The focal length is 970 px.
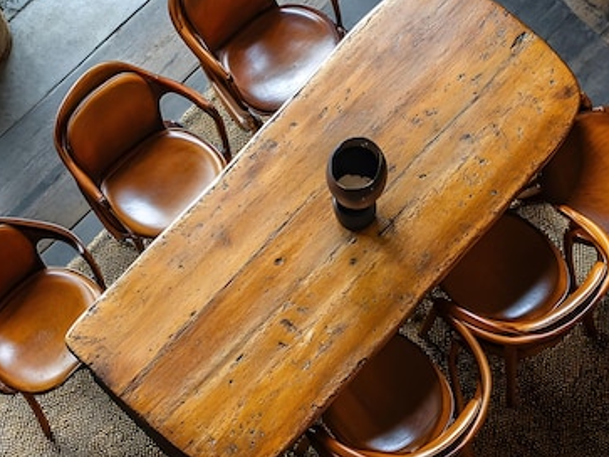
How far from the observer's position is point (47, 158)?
3.73 meters

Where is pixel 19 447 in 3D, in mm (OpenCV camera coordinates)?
(-976, 750, 3309)

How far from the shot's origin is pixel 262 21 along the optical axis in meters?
3.39

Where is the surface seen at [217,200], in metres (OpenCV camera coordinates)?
(-0.25, -0.08, 2.75)

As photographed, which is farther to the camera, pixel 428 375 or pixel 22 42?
pixel 22 42

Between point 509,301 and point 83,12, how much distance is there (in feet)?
6.91

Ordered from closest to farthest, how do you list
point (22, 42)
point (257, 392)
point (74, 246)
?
1. point (257, 392)
2. point (74, 246)
3. point (22, 42)

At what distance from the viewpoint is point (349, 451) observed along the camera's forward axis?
259 centimetres

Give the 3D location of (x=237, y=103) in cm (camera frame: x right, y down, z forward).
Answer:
(-22, -42, 328)

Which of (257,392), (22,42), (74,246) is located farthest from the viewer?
(22,42)

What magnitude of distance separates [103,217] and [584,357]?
169 centimetres

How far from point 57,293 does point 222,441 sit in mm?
948

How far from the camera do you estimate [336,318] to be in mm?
2591

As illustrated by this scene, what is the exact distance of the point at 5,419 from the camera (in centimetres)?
335

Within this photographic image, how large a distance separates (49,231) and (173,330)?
66 cm

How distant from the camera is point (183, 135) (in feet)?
10.8

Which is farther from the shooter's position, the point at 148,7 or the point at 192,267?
the point at 148,7

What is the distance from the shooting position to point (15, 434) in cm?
332

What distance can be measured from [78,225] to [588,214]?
1845 mm

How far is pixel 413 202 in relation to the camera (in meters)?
2.70

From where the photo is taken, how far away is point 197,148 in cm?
328

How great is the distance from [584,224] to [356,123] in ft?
2.36

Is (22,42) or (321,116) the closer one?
(321,116)
